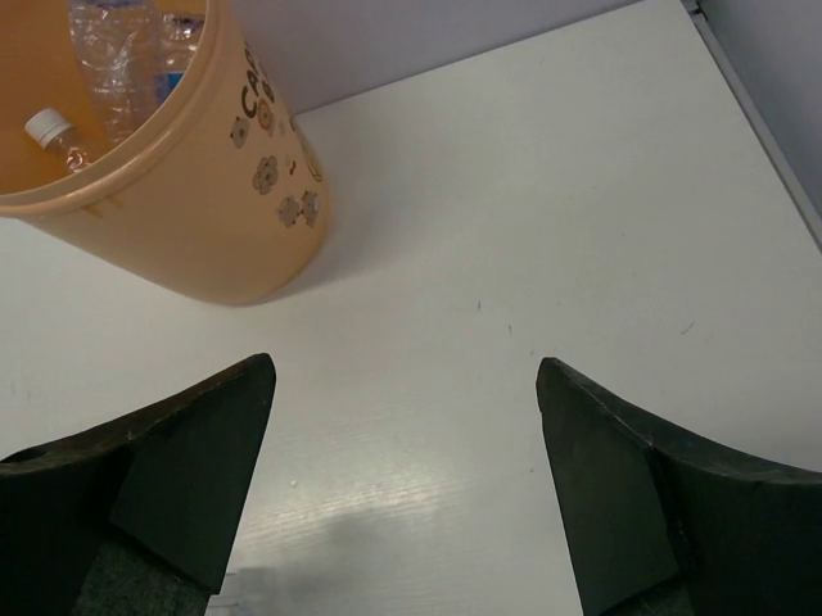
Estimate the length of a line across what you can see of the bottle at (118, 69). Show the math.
Actual size ≈ 5.9 cm
Edges: (85, 73), (162, 65)
Size in pixels = √((162 − 85)² + (73 − 65)²) = 77 px
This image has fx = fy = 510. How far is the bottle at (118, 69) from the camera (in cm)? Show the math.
Depth = focal length × actual size ÷ size in pixels = 510 × 5.9 ÷ 77 = 39.1 cm
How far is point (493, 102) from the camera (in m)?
0.534
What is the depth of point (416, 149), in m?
0.536
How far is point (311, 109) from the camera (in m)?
0.588
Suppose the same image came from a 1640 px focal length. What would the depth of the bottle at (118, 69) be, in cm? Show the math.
Depth = focal length × actual size ÷ size in pixels = 1640 × 5.9 ÷ 77 = 125.7 cm
